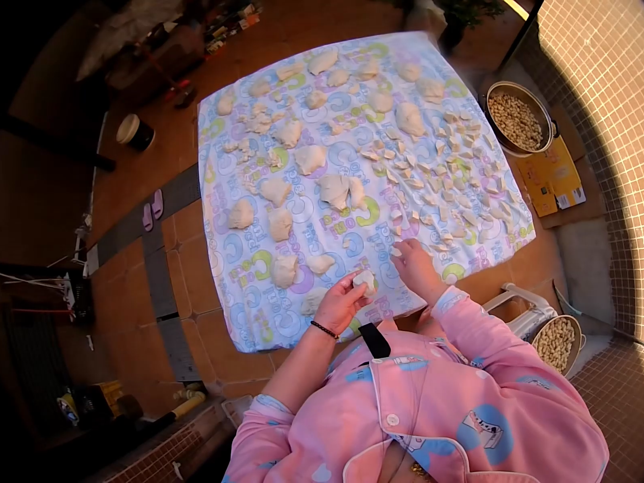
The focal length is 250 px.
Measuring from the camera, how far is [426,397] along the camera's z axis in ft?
0.705

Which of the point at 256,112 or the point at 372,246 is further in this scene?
the point at 256,112

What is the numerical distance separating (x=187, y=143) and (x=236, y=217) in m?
1.698

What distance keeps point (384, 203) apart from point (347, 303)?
0.279m

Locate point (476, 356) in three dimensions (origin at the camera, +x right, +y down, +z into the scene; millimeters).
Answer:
(248, 191, 316)

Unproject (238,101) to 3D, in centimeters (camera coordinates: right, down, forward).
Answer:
(-30.1, -48.1, 73.2)

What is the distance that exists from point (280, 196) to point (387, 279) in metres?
0.344

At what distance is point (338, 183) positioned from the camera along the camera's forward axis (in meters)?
0.604

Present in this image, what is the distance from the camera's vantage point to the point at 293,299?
621mm

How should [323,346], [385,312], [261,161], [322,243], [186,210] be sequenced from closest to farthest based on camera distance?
[323,346] → [385,312] → [322,243] → [261,161] → [186,210]

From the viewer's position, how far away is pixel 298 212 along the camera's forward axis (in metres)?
0.637

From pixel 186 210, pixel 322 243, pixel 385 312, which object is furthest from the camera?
pixel 186 210

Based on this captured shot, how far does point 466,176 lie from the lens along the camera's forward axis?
1.818 feet

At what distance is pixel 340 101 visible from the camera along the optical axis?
64.3 cm

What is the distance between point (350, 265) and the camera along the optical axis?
0.594 metres

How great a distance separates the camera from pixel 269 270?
0.634 meters

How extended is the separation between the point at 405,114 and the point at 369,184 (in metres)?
0.235

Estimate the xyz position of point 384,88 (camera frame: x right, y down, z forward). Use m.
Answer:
(0.176, -0.462, 0.628)

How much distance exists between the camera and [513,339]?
27.6cm

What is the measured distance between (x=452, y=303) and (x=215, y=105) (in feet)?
3.094

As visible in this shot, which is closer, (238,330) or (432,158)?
(432,158)

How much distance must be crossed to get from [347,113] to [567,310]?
1578mm
